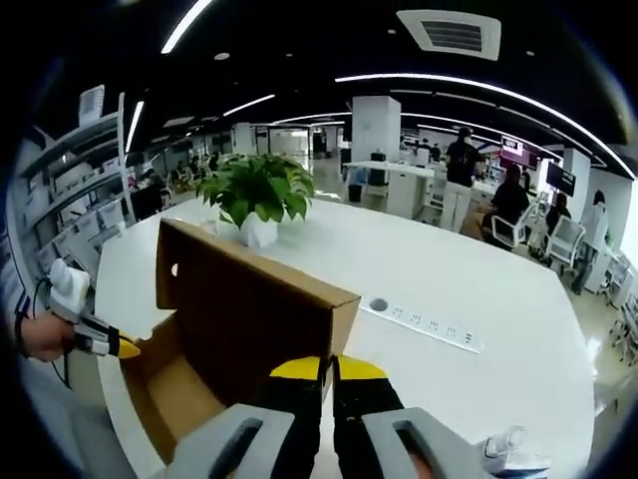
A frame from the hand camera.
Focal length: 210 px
range to pixel 427,383 (cm): 27.1
pixel 262,146 distance from lens (cm): 537.6
camera proximity pixel 308,386 vs pixel 330,208: pixel 308,386
